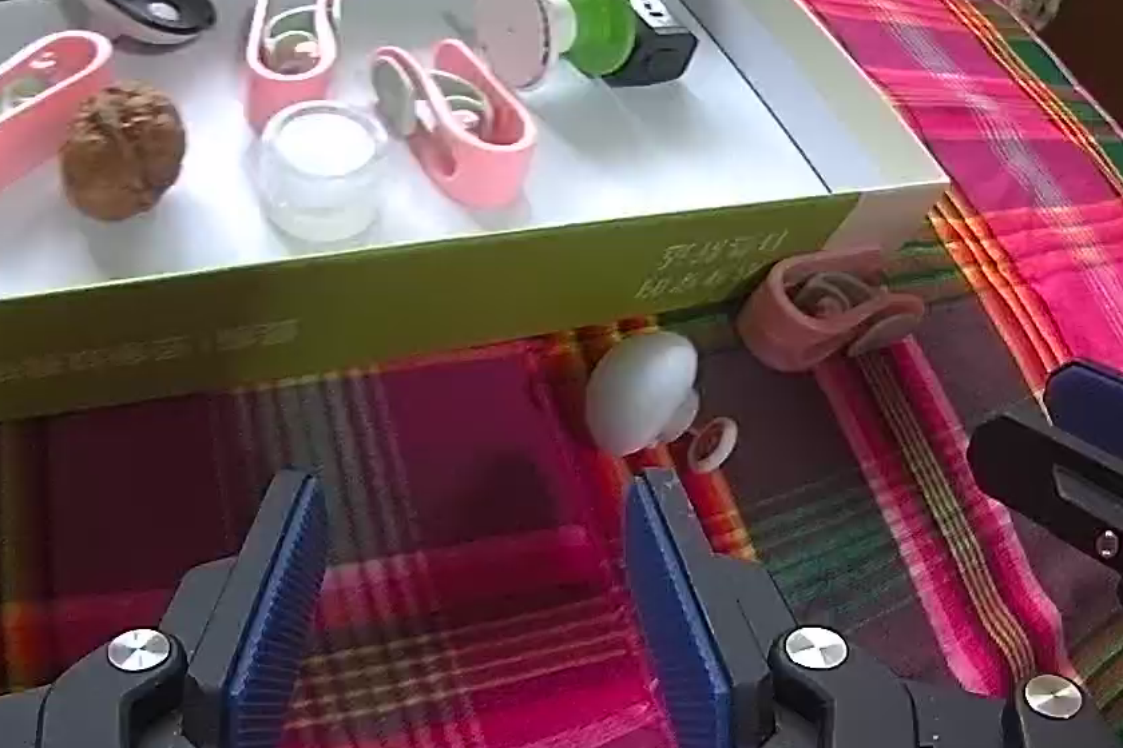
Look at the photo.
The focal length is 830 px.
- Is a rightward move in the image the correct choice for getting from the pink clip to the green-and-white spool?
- no
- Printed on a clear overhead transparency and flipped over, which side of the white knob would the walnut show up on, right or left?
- right
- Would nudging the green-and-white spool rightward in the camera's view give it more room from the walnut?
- yes
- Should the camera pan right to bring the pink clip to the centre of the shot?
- yes
